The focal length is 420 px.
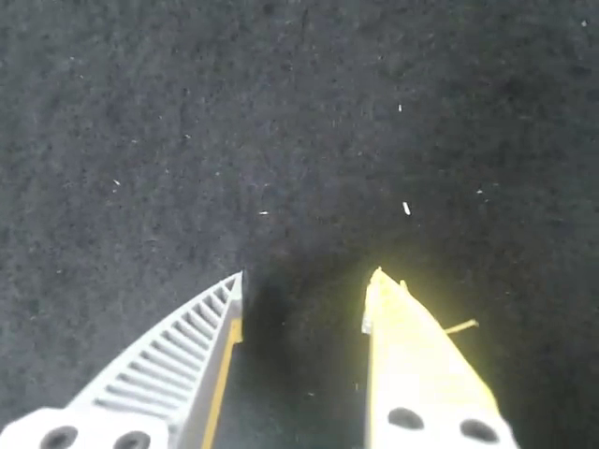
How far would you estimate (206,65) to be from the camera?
130 millimetres

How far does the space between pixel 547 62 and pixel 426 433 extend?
11.6 centimetres

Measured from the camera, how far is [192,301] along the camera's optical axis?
0.345ft

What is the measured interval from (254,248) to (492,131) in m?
0.080

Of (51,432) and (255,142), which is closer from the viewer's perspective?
(51,432)

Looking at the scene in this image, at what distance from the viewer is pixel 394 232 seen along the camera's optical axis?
0.419 feet

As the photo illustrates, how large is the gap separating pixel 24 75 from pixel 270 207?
8.6 cm

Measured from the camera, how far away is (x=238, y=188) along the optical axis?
5.07 inches

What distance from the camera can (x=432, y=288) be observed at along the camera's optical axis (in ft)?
0.415

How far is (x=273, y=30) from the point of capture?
131 mm

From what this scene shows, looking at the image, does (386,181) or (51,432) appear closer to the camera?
(51,432)

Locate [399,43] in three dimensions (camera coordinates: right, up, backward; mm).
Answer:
(34, 53, -130)

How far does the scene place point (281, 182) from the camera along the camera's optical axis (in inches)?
5.07

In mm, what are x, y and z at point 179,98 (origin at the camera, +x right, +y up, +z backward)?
(-33, 36, -130)

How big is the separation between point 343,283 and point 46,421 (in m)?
0.082

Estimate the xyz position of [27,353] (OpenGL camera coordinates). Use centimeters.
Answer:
(-7.8, -4.0, -12.7)

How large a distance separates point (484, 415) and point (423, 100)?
0.090 meters

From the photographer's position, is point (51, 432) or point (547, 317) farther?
point (547, 317)

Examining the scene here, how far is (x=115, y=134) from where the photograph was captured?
130mm

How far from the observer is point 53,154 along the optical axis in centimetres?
13.0
